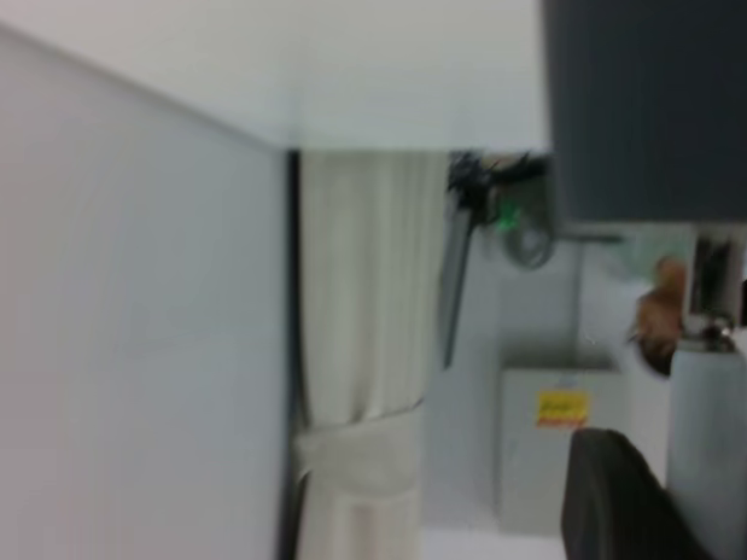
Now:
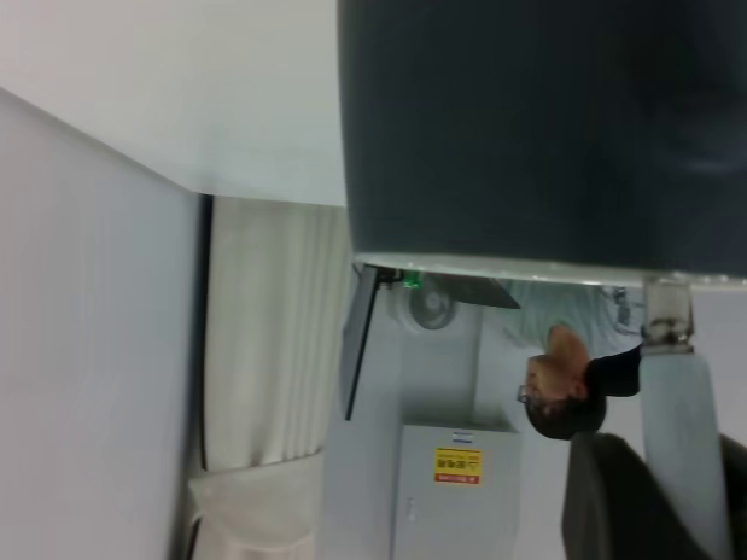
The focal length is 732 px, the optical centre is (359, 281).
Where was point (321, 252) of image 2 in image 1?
[412, 202]
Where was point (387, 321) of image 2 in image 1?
[483, 264]
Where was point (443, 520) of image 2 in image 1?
[549, 464]
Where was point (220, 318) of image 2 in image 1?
[313, 275]
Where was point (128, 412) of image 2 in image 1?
[230, 374]
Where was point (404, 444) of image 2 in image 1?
[506, 391]
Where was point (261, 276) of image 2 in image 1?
[352, 231]
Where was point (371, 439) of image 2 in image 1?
[470, 385]
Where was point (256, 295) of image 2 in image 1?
[348, 250]
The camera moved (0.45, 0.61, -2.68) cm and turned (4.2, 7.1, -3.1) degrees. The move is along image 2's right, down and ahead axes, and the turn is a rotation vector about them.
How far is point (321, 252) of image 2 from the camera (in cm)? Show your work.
Match in image 1: (412, 202)
Lens distortion: small
Without the rotation = (412, 202) rotated by (-4.2, -7.1, 3.1) degrees = (324, 257)
Parallax in y = 257 − 252 = 5 px, too small to triangulate
Depth ≈ 84.5 cm
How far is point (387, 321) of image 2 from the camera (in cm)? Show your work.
Match in image 1: (483, 264)
Lens distortion: small
Without the rotation = (483, 264) rotated by (-4.2, -7.1, 3.1) degrees = (391, 322)
Parallax in x = 391 − 387 = 4 px, too small to triangulate
Depth ≈ 239.1 cm
